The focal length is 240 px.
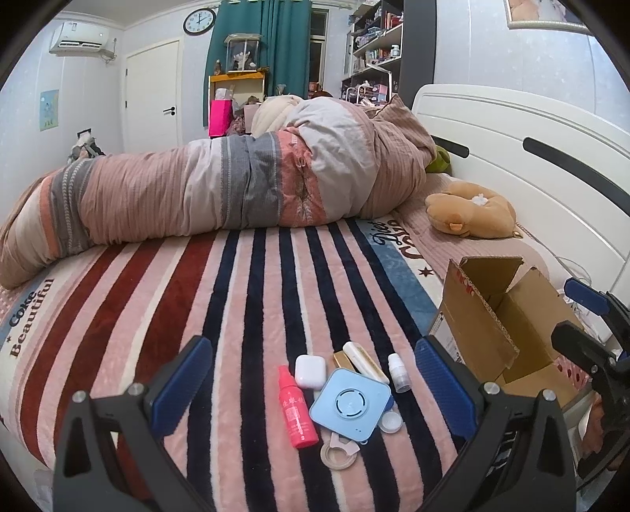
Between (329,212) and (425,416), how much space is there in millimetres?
531

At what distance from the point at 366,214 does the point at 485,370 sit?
1.916 ft

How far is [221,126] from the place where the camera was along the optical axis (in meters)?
2.09

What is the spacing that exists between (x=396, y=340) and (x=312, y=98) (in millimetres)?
2779

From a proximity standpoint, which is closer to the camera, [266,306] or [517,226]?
[266,306]

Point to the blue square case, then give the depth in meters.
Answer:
[351, 404], 0.245 meters

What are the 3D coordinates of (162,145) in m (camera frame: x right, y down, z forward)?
(-1.951, -1.546, 2.367)

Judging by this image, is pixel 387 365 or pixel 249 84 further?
pixel 249 84

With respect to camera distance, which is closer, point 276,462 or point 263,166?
point 276,462

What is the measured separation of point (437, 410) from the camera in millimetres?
259

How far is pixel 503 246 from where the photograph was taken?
0.45m

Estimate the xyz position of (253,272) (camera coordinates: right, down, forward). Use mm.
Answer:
(-128, 13, 494)

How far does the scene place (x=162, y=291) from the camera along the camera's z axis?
413mm

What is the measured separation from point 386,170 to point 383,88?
1.61 metres

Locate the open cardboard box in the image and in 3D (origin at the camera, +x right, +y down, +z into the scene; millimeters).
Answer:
(492, 327), at (173, 59, 181)

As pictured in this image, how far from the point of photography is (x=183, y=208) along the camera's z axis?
1.670 feet

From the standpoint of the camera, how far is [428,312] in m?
0.42

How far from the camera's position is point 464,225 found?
1.622 feet

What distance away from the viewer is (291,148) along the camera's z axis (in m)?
0.56
